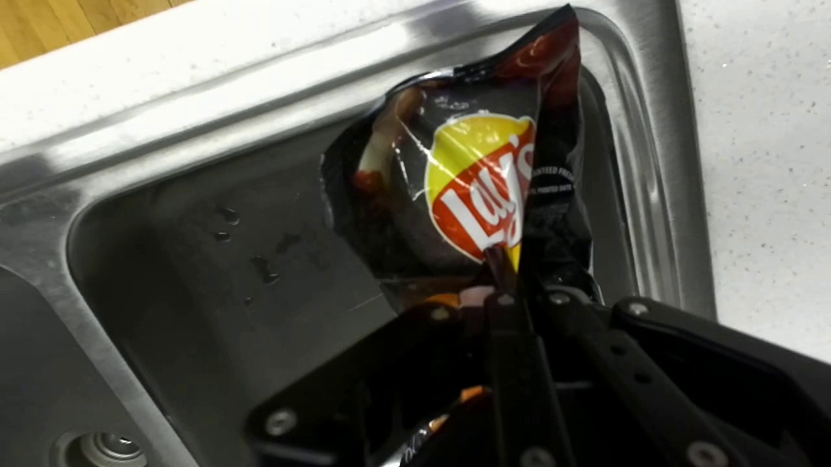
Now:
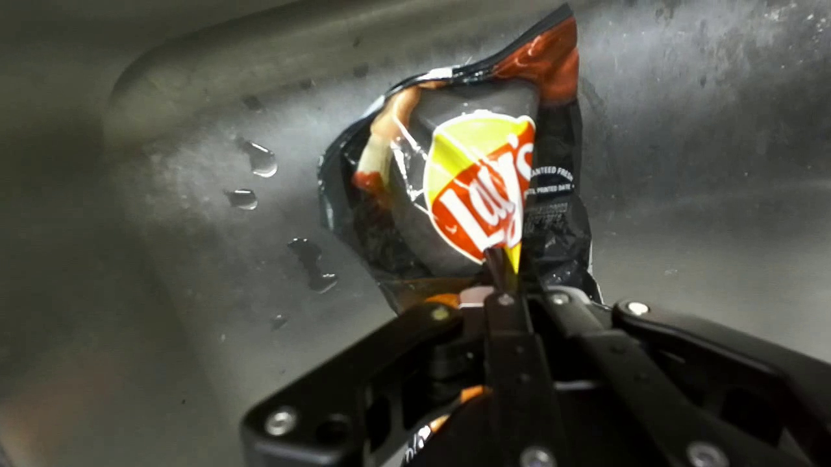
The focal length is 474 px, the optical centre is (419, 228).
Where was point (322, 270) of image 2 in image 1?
[270, 272]
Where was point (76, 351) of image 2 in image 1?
[150, 319]
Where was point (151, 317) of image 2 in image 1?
[180, 302]
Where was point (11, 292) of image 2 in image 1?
[124, 295]
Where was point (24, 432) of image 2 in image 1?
[136, 351]
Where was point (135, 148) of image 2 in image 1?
[164, 217]
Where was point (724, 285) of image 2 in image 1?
hidden
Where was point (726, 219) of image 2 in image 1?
hidden
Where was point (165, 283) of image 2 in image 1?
[185, 285]
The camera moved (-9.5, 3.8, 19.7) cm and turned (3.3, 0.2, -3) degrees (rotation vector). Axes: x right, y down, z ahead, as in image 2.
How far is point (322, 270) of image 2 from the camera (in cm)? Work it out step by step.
Same point in image 1: (270, 272)
Lens distortion: small
Corrected for the turn = (270, 272) rotated by (-3.3, -0.2, 3) degrees = (264, 292)
Parallax in x = 264 - 322 = -58 px
Pixels from centre = 264 - 419 = -155 px
Depth = (focal length × move right - pixels from centre × move ahead) / parallax = (474 × (-9.5) - (-155) × 19.7) / (-58) = (-4503 - (-3053.5)) / (-58) = -1449.5 / (-58) = 25.0 cm
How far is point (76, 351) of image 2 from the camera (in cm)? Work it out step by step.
Same point in image 1: (150, 319)
Lens distortion: small
Corrected for the turn = (150, 319) rotated by (-3.3, -0.2, 3) degrees = (139, 333)
Parallax in x = 139 - 76 = 63 px
Pixels from centre = 139 - 419 = -280 px
Depth = (focal length × move right - pixels from centre × move ahead) / parallax = (474 × (-9.5) - (-280) × 19.7) / 63 = (-4503 - (-5516)) / 63 = 1013 / 63 = 16.1 cm
